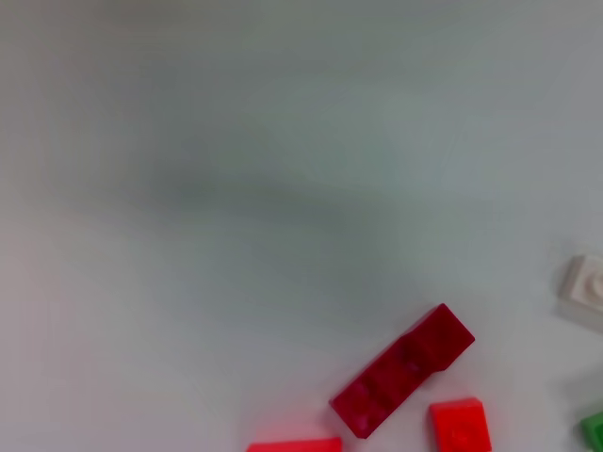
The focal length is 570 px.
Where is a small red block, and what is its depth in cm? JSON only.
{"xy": [459, 421], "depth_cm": 18.5}
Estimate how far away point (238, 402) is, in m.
0.198
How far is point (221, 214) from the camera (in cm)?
20.6
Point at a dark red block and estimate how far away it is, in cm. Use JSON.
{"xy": [434, 343], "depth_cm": 18.7}
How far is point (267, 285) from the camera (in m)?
0.202
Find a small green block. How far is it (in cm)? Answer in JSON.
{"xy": [591, 424], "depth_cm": 18.3}
